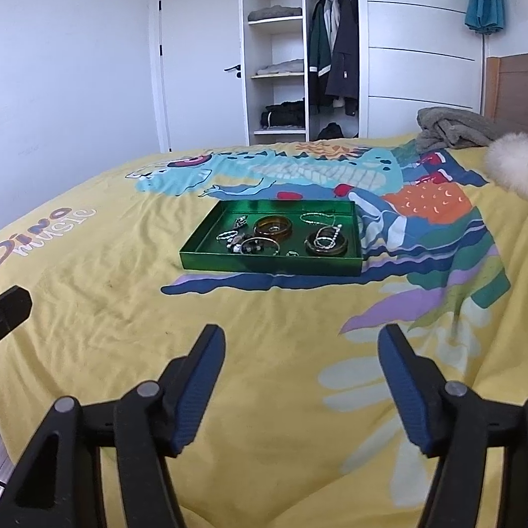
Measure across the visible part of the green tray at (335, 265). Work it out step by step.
True span ≈ 31.9 cm
Edges: (189, 237), (359, 237)
Apparent span = 359 - 189 = 170 px
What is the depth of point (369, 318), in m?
0.381
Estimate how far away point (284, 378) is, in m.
0.309
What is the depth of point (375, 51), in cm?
143.3
